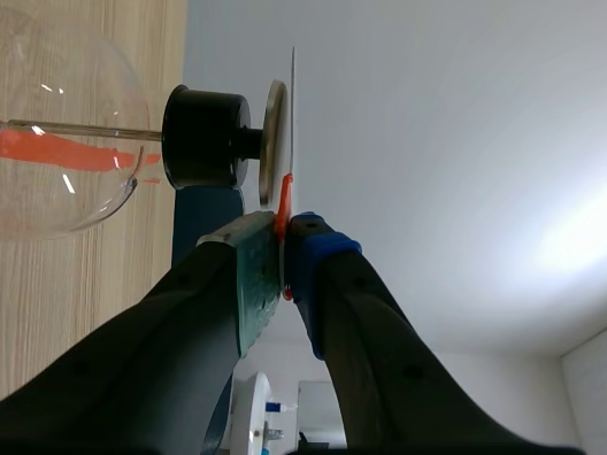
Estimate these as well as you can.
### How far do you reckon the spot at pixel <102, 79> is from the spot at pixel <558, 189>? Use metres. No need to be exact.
1.54 m

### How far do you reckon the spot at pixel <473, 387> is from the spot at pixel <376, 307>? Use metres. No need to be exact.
2.90 m

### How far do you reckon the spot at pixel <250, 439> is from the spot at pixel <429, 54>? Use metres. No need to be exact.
1.95 m

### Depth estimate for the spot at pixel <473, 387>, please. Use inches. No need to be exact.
104 in

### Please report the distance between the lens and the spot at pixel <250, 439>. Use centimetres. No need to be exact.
224 cm

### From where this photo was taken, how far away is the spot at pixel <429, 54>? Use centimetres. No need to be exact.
112 cm

